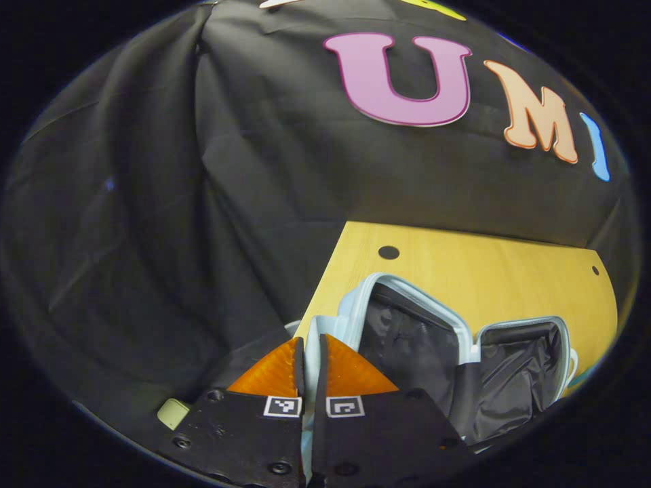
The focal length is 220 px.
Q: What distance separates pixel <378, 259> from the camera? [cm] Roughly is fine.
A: 51 centimetres
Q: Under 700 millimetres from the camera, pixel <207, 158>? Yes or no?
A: yes
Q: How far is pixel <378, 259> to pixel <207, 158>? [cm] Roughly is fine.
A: 54 centimetres
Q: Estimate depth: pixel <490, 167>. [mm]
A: 397 millimetres
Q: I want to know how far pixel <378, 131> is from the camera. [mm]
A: 428 millimetres
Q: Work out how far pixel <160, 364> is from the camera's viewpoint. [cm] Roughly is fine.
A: 39 centimetres
